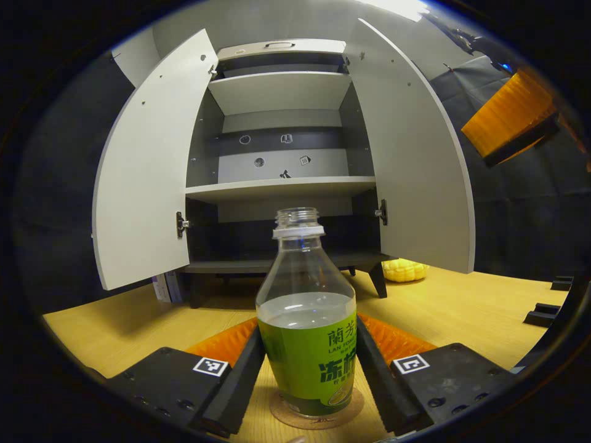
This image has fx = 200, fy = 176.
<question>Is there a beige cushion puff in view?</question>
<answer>no</answer>
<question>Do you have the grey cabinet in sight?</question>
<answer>yes</answer>
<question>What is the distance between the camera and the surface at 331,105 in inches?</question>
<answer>27.0 in</answer>
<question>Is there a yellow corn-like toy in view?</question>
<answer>yes</answer>
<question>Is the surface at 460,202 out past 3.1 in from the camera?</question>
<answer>yes</answer>
